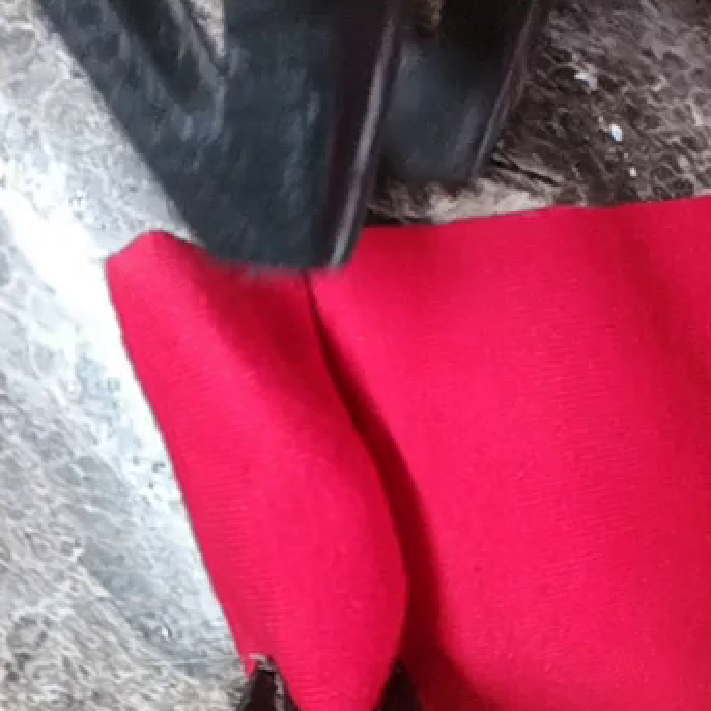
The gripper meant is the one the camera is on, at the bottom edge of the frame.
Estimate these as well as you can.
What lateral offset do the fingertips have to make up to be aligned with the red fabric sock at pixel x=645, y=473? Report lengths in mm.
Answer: right 40
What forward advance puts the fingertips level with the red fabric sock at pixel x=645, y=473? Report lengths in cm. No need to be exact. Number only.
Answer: 2
